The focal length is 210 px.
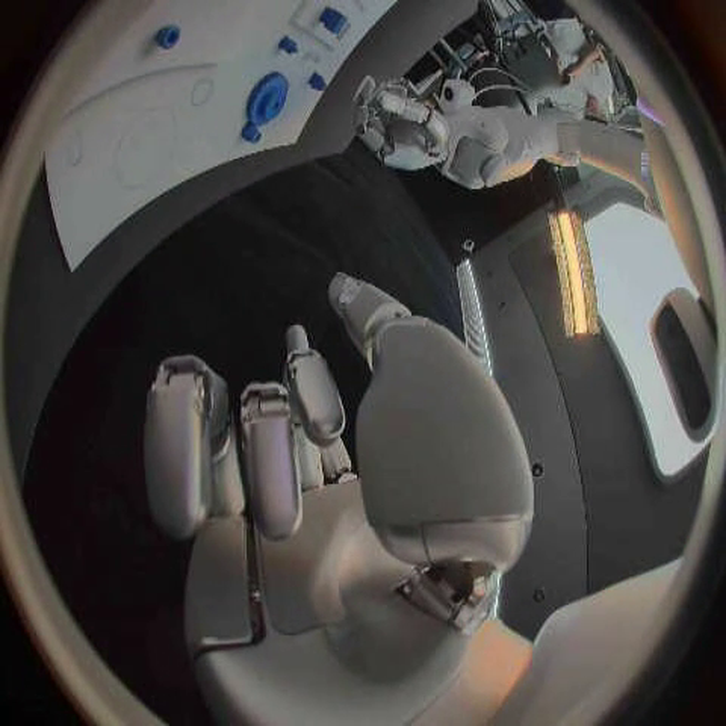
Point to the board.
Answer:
(168, 135)

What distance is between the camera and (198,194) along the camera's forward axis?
0.19 metres

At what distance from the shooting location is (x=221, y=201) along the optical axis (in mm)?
244

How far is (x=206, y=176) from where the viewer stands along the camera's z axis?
0.18 m
